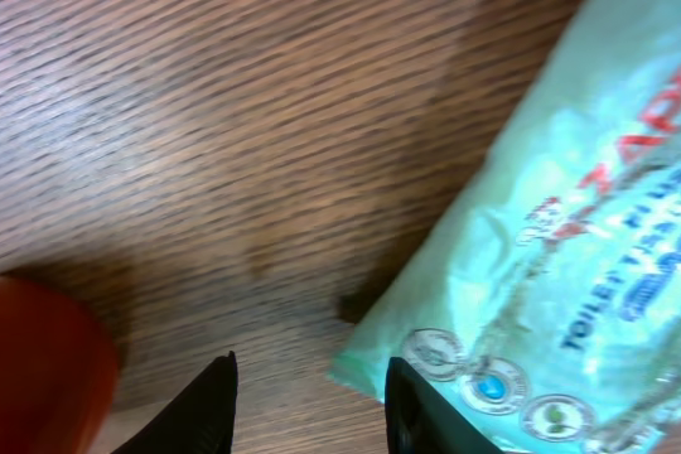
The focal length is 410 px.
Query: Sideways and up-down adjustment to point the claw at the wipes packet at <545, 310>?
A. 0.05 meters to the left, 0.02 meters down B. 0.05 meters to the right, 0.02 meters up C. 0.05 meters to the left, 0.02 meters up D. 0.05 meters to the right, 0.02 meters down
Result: B.
